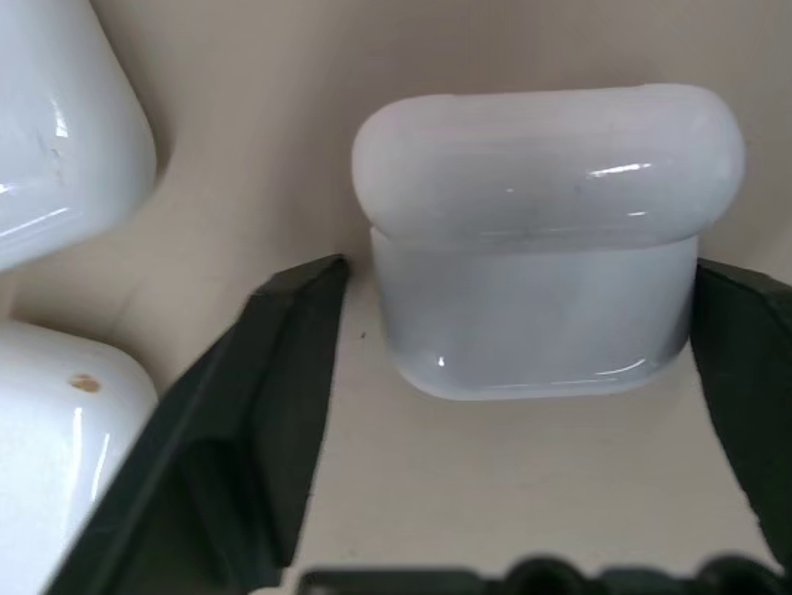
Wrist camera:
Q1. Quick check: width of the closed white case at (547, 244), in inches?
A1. roughly 2 inches

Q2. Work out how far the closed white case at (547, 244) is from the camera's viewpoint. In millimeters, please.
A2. roughly 77 millimeters

